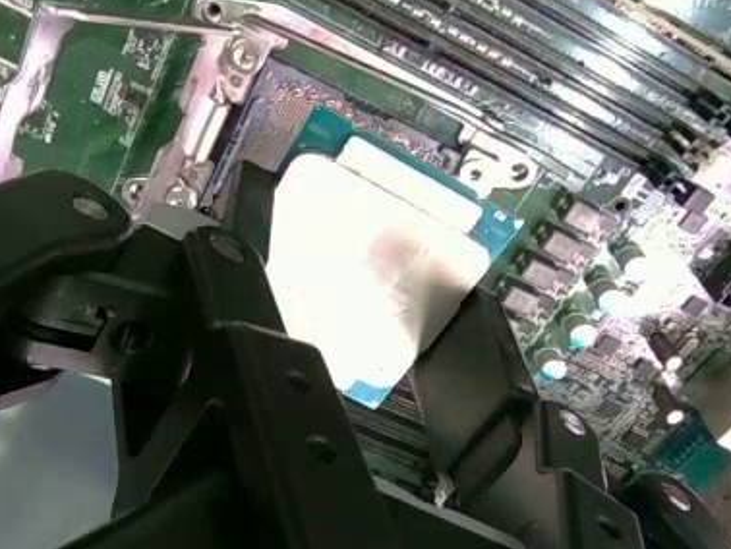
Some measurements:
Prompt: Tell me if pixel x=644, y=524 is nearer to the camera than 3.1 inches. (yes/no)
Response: no

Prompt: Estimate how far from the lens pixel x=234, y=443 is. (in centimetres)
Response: It's about 7.9 centimetres away.

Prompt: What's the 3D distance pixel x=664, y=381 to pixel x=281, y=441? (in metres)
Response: About 0.213 metres, straight-line.

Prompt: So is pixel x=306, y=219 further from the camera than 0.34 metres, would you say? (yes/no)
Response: no

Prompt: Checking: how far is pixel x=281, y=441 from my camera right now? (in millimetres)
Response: About 74 millimetres.

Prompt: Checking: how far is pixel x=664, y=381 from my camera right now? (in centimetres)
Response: That's 25.8 centimetres.

